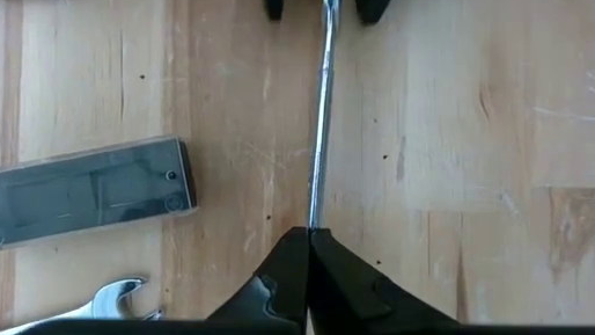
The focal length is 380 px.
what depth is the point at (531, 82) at 13.5 centimeters
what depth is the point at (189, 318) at 12.7 centimeters
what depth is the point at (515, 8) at 13.5 centimeters
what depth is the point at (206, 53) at 12.7 centimeters
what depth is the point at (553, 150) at 13.5 centimeters
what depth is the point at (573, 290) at 13.4 centimeters
